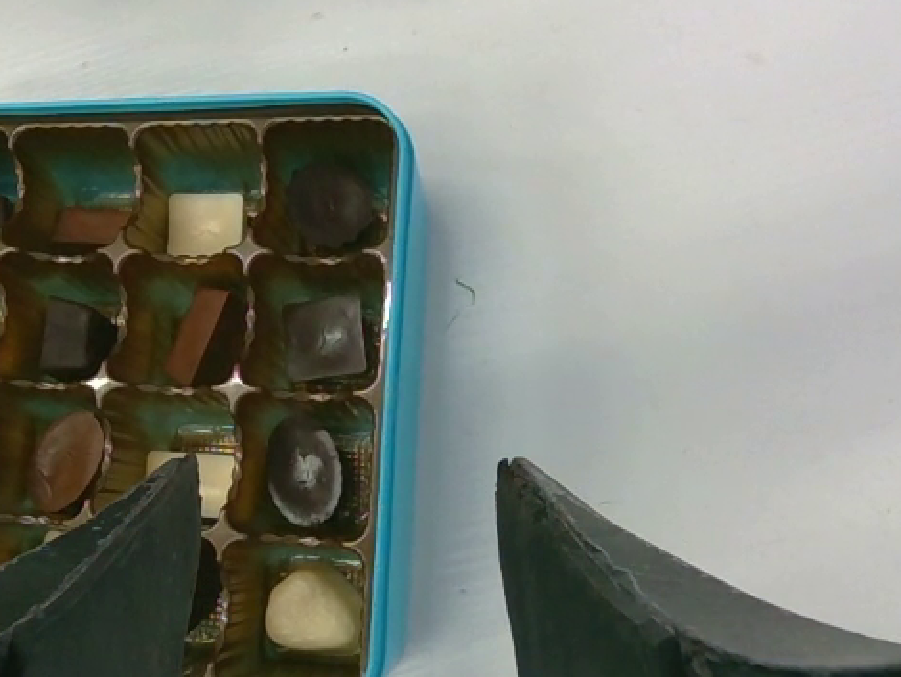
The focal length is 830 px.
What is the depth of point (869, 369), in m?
0.265
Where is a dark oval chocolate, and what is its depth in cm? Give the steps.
Pixel: (305, 463)
Opposite edges: (303, 417), (303, 526)
Span in the image = 526 − 417 = 109 px
True span ≈ 3.4 cm
Distance from the camera = focal length × true span / span in the image = 830 × 3.4 / 109 = 25.9 cm
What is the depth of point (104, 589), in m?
0.092
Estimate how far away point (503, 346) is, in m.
0.286
